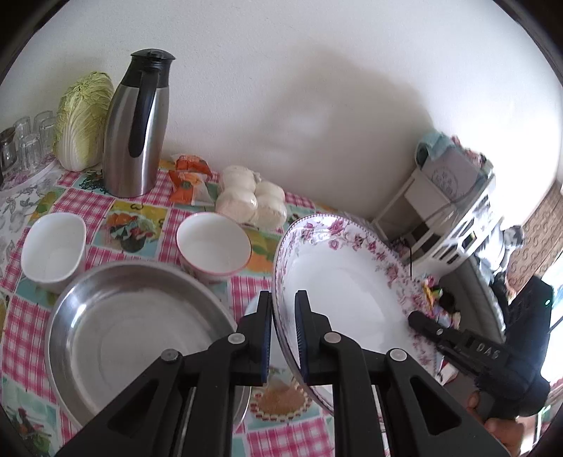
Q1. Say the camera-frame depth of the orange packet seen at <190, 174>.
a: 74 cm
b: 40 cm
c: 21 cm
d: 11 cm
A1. b: 40 cm

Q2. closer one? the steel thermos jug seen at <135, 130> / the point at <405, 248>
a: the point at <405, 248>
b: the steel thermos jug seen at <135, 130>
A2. b: the steel thermos jug seen at <135, 130>

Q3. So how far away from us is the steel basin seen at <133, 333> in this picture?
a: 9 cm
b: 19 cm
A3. b: 19 cm

